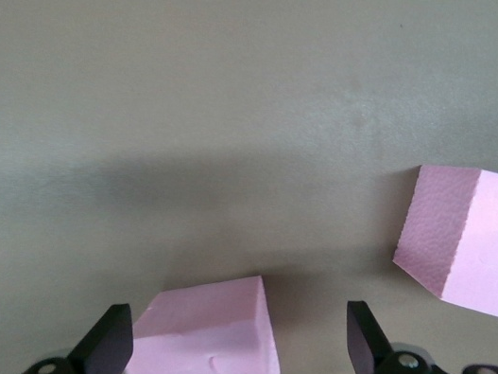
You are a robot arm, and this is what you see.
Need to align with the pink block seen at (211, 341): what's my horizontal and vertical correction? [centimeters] Left: 1.3 cm and down: 1.3 cm.
